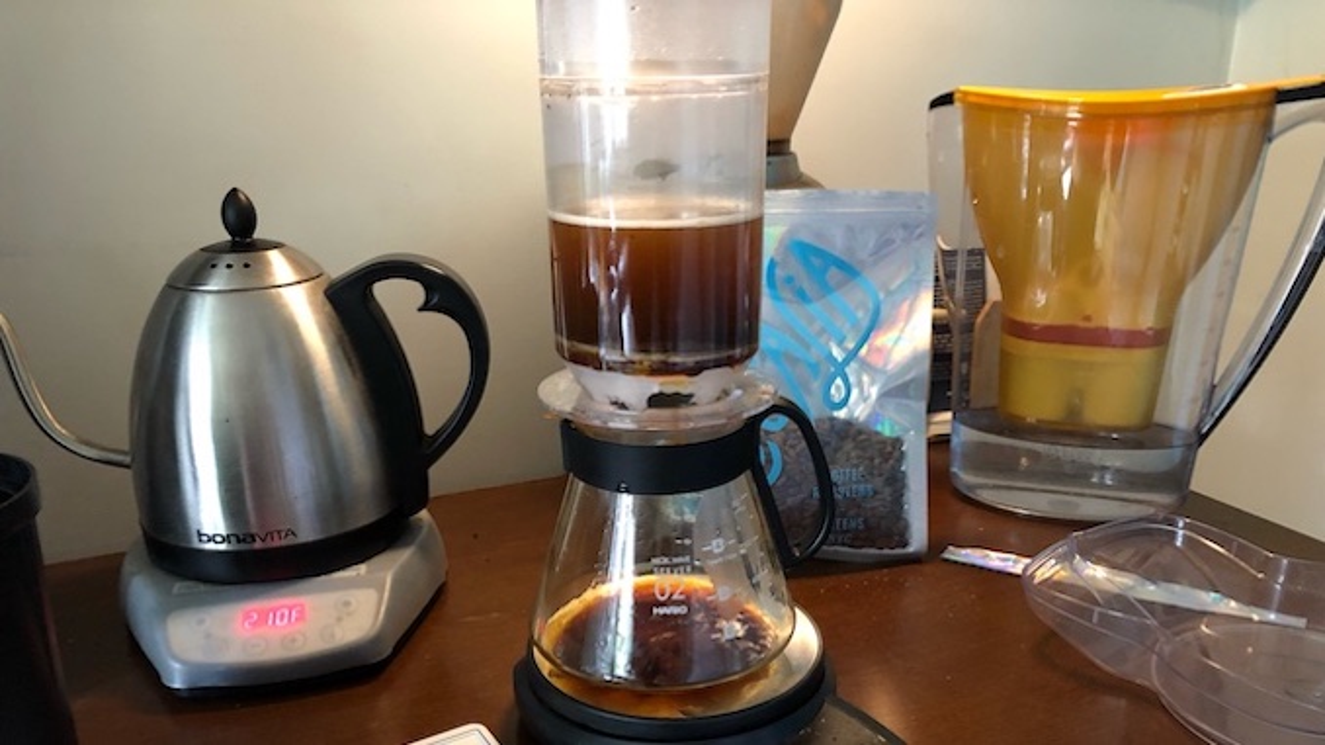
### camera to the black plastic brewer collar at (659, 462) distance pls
27.7 inches

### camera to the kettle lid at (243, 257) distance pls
31.5 inches

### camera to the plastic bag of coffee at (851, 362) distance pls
35.2 inches

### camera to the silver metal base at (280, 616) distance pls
30.9 inches

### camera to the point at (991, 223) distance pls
38.7 inches

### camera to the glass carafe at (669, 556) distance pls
29.2 inches

